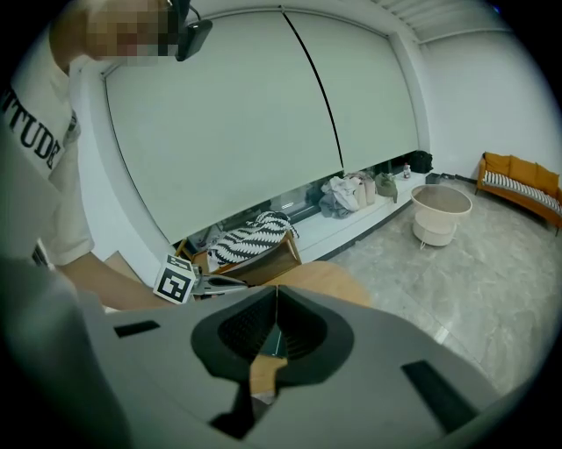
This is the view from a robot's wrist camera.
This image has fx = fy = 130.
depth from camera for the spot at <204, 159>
Approximately 83.4 cm.
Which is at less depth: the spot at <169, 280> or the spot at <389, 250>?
The spot at <169, 280>.
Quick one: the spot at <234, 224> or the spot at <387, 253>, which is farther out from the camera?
The spot at <234, 224>.
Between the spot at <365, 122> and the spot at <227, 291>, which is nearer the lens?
The spot at <227, 291>.
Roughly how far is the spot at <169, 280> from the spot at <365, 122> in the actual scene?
Approximately 174.5 cm.
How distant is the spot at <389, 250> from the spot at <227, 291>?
Approximately 142.3 cm.
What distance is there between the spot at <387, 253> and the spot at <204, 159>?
Approximately 175.2 cm.
